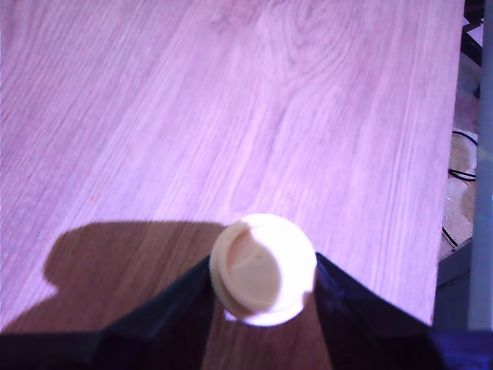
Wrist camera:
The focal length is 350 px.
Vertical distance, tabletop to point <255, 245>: 4.2 cm
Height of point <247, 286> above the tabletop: 4.3 cm
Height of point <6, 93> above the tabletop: 0.0 cm
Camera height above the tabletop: 16.2 cm
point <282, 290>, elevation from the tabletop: 4.3 cm
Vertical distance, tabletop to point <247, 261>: 4.3 cm
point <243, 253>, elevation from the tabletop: 4.3 cm
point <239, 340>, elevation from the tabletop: 0.0 cm
